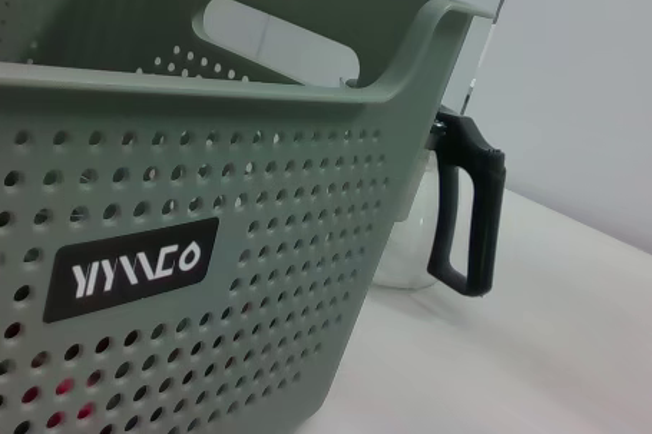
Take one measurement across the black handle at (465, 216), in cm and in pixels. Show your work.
Real size: about 10.9 cm
Endpoints: (465, 294), (467, 118)
Size in pixels = sqrt((467 - 465)^2 + (294 - 118)^2) = 176 px
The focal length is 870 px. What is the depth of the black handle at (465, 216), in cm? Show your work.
Depth = focal length * real size / size in pixels = 870 * 10.9 / 176 = 53.9 cm
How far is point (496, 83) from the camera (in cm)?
96.6
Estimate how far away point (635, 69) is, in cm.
88.2
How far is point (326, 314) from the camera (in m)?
0.344
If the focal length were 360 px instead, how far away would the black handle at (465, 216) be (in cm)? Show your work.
Depth = focal length * real size / size in pixels = 360 * 10.9 / 176 = 22.3 cm
